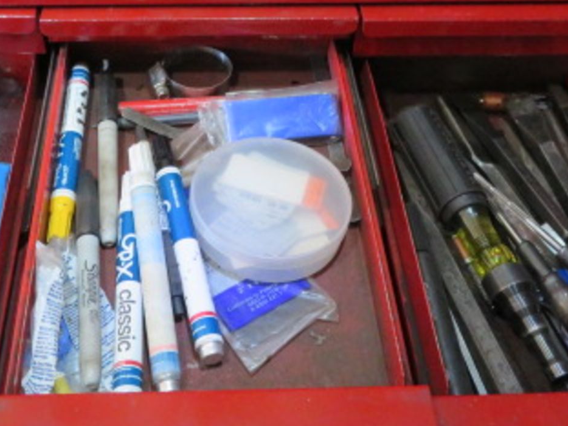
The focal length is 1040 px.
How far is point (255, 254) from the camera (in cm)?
49.4
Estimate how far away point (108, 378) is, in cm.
46.2
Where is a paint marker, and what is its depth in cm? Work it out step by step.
Position in the image: (154, 271)
Edge pixels: (138, 143), (168, 391)
Apparent size = sqrt((168 - 138)**2 + (391 - 143)**2) = 250 px
True size ~ 11.7 cm
Distance = focal length * true size / apparent size = 1040 * 11.7 / 250 = 48.7 cm
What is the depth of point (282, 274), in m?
0.497
